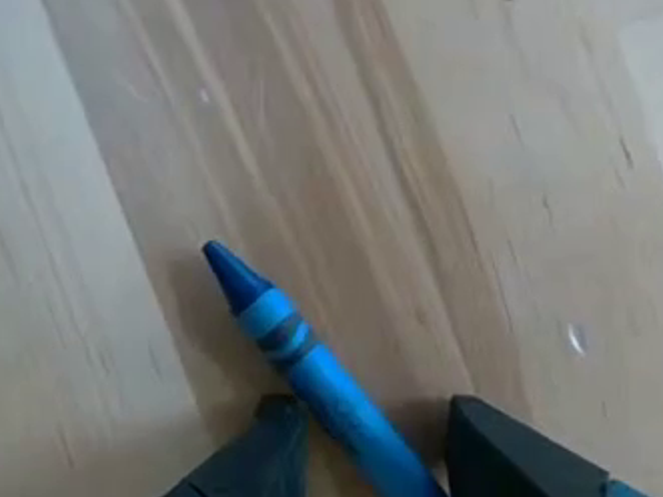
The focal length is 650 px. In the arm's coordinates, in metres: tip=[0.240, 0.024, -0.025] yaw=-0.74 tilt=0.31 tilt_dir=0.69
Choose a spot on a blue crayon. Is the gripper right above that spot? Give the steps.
Blue crayon: at (323, 385)
Where the gripper would land: (383, 422)
Error right in the image ≈ -0.011 m
Error up in the image ≈ 0.009 m
Image right, in the arm's axes = (cos(yaw), sin(yaw)) = (cos(-0.74), sin(-0.74)) = (0.738, -0.674)
Image up, in the arm's axes = (-sin(yaw), cos(yaw)) = (0.674, 0.738)
Move = error right × image right + error up × image up = -0.011 × (0.738, -0.674) + 0.009 × (0.674, 0.738) = (-0.002, 0.014) m
New position = tip + move = (0.240, 0.024) + (-0.002, 0.014) = (0.238, 0.038) m
Length of the move = √((-0.002)² + 0.014²) = 0.014 m
Lined up (within 0.02 m)? 0.014 < 0.02, so yes
